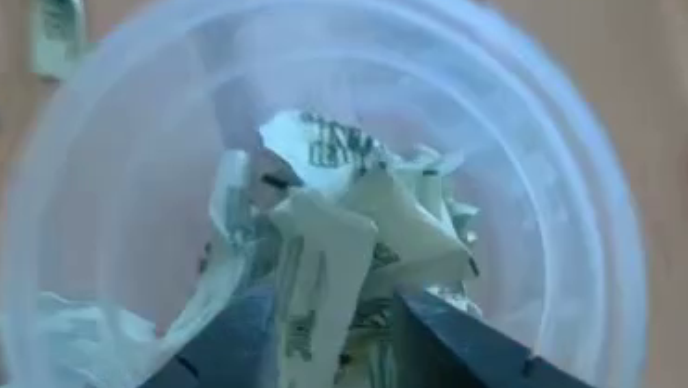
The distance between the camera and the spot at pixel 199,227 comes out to 186 mm.
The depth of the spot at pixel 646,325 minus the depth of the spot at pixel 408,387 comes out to 75 mm.
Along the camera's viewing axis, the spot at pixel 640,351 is 167 mm out.
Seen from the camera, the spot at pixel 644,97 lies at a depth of 174 mm.
